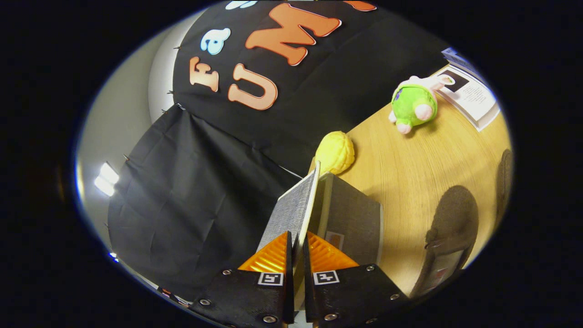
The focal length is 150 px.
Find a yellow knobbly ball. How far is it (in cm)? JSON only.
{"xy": [336, 152], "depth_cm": 45.8}
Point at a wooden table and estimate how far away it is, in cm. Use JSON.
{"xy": [410, 164], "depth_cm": 27.4}
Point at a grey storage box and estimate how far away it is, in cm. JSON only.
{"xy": [350, 218], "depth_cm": 20.9}
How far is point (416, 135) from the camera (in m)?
0.281
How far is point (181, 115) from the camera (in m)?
0.944
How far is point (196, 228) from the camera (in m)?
0.749
